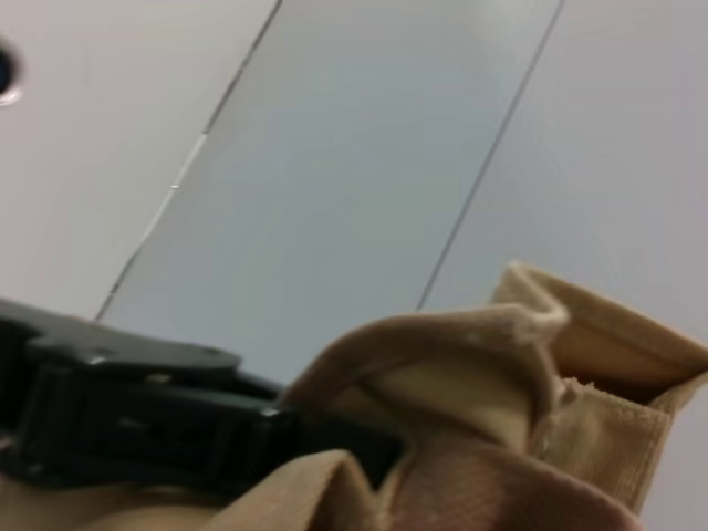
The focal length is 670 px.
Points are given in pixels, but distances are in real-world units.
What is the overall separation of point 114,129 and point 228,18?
7.48 inches

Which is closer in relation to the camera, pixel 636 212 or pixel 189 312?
pixel 636 212

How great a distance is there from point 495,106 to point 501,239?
0.441ft

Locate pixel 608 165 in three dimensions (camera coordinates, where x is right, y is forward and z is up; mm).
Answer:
(191, 520, 78)

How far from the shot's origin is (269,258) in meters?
0.640

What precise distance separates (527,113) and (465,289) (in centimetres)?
16.7

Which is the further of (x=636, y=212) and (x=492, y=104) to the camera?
(x=492, y=104)

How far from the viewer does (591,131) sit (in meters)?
0.540

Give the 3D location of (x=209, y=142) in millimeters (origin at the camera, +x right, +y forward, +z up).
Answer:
(-171, 757, 141)

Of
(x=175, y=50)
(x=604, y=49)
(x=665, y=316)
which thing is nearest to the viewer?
(x=665, y=316)

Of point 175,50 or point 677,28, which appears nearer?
point 677,28

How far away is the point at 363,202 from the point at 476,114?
12.8 cm

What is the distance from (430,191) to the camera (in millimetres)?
589

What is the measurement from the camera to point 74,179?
2.233 feet

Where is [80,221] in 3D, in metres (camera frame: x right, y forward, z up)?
(-0.286, 0.688, 0.046)

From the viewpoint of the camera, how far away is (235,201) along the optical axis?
69.6 centimetres

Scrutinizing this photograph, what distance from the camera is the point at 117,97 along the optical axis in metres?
0.698

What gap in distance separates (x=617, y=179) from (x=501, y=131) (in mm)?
114

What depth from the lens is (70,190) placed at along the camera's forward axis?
67.9cm

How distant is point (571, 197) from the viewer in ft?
1.716

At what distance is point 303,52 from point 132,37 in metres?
0.180

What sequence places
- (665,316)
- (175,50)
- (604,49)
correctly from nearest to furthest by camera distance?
1. (665,316)
2. (604,49)
3. (175,50)

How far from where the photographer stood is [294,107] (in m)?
0.718
